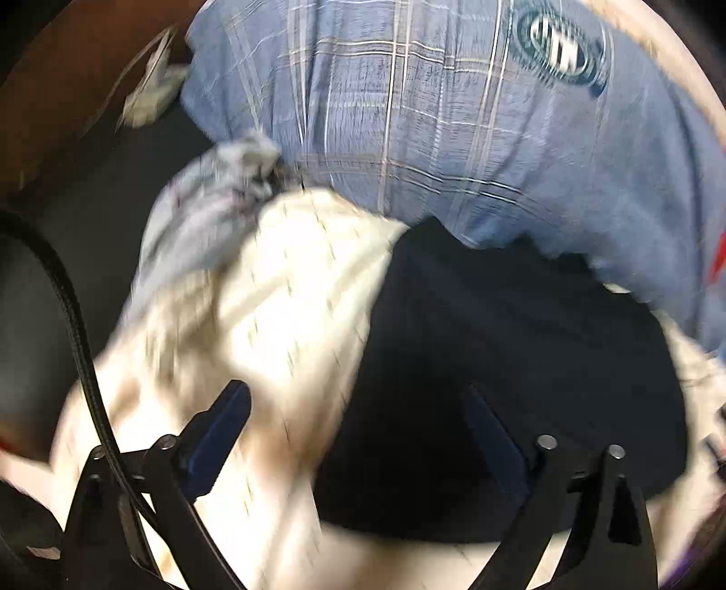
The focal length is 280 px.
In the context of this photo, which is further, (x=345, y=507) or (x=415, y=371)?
(x=415, y=371)

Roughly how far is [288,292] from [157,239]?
0.477ft

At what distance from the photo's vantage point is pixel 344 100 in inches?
10.40

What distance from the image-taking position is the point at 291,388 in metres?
0.186

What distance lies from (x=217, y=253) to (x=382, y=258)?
6.58 inches

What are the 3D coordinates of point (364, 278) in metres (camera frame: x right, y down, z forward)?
(0.007, -0.024, 0.262)

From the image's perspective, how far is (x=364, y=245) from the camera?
0.295 meters

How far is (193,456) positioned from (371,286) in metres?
0.214

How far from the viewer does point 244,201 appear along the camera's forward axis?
295 millimetres

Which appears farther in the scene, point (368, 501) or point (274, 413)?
point (274, 413)

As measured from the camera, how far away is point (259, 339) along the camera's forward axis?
223 millimetres

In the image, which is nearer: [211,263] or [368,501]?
[368,501]

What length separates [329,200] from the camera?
34.0 cm

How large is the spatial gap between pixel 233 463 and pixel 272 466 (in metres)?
0.028

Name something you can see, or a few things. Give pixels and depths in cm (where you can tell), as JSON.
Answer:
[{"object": "black cable", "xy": [77, 317]}, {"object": "dark navy garment", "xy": [522, 353], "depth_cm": 21.4}, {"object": "big blue checked pillow", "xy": [453, 118], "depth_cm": 25.2}, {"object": "crumpled grey cloth", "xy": [204, 204], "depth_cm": 25.1}, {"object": "cream sheet", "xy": [290, 309], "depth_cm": 23.8}]

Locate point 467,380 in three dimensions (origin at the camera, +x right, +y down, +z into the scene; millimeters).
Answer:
(84, 58, 195)

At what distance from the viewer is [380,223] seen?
328 mm

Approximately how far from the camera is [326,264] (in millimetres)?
270
